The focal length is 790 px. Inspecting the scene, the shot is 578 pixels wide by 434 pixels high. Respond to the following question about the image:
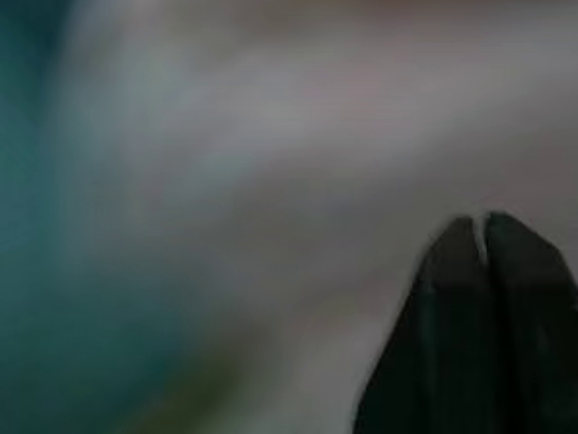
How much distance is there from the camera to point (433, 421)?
0.070m

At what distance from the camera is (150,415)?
0.890m

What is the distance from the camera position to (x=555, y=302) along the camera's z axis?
0.076m

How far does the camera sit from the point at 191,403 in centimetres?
84.4

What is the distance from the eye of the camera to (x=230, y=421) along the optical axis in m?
0.821

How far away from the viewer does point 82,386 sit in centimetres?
91.9

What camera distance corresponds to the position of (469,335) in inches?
2.95

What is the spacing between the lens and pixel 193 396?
835mm
